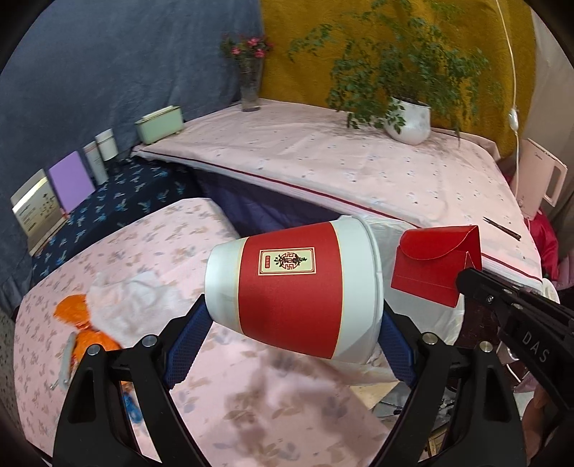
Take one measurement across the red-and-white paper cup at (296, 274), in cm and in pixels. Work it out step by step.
Actual span ≈ 6.9 cm
Opposite edges: (286, 350), (303, 225)
Span in the image = sqrt((303 - 286)^2 + (350 - 225)^2) = 126 px
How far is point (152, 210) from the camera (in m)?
0.663
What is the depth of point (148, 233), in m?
0.381
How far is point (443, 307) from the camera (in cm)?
25.6
